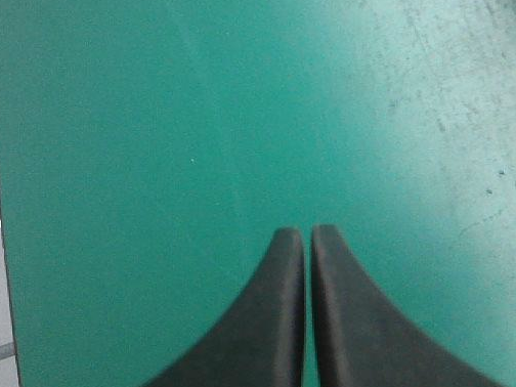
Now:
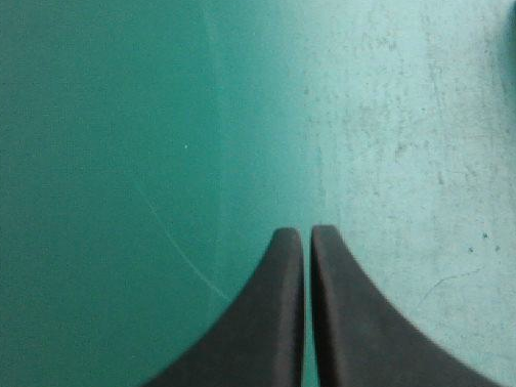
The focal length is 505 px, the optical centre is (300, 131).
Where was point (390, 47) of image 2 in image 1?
[360, 5]
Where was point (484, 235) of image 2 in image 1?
[500, 173]
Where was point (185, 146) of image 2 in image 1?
[191, 160]
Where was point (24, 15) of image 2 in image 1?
[34, 80]
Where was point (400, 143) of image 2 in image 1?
[391, 101]
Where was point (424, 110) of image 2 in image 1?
[408, 59]
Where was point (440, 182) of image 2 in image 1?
[441, 130]
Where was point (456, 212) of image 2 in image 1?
[464, 156]
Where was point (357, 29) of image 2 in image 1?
out of view
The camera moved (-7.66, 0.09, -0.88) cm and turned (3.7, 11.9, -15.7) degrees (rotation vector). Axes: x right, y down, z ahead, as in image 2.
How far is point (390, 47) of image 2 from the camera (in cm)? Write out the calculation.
Match in image 1: (360, 5)
Lens distortion: small
With the camera's turn undone = (360, 5) rotated by (-3.7, -11.9, 15.7) degrees = (283, 46)
Parallax in x = 283 - 390 = -107 px
Pixels from centre = 283 - 300 = -17 px
Depth = (focal length * move right - pixels from centre * move ahead) / parallax = (505 * (-7.66) - (-17) * (-0.88)) / (-107) = (-3868.3 - 14.96) / (-107) = -3883.26 / (-107) = 36.3 cm
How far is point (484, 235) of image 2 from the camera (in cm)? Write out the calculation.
Match in image 1: (500, 173)
Lens distortion: small
With the camera's turn undone = (500, 173) rotated by (-3.7, -11.9, 15.7) degrees = (367, 239)
Parallax in x = 367 - 484 = -117 px
Pixels from centre = 367 - 300 = 67 px
Depth = (focal length * move right - pixels from centre * move ahead) / parallax = (505 * (-7.66) - 67 * (-0.88)) / (-117) = (-3868.3 - (-58.96)) / (-117) = -3809.34 / (-117) = 32.6 cm
